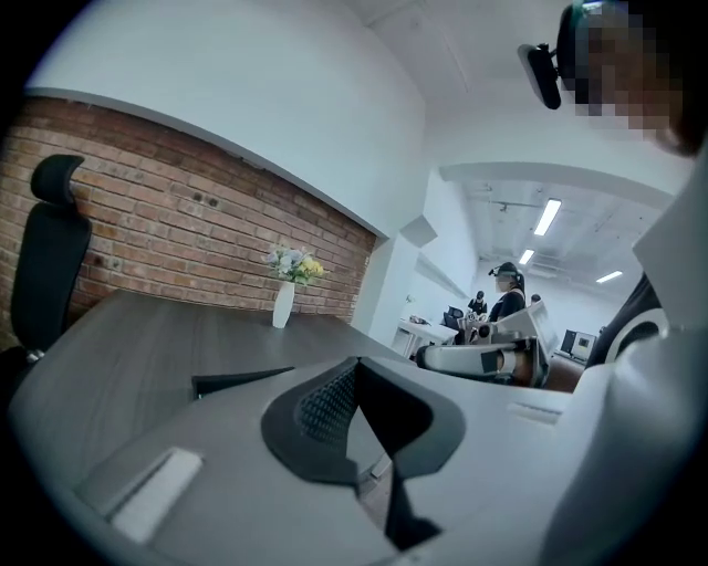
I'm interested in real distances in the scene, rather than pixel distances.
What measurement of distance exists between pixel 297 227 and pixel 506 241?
4.687m

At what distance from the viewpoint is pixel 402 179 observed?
111.1cm

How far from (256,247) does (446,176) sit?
1.440 metres

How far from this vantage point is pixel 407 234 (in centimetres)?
118.6

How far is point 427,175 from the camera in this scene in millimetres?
1011

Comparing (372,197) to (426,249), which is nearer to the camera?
(372,197)

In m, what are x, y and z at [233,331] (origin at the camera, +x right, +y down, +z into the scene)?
(-0.425, 0.178, 0.497)

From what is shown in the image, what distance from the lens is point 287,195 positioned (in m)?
0.732

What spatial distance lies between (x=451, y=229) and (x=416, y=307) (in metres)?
1.203

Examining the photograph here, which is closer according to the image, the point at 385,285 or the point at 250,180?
the point at 250,180

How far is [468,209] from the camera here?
259.4cm

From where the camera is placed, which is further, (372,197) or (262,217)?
(372,197)

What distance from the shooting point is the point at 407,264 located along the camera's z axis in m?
1.278

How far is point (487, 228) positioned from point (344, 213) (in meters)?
3.734

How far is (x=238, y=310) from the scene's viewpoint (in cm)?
67.0

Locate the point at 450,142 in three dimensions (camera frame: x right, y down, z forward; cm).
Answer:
(77.1, -111.9, 99.9)

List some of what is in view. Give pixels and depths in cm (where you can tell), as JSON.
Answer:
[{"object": "container", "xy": [238, 379], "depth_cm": 22.1}, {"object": "person", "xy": [508, 291]}]

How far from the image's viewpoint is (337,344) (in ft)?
2.285
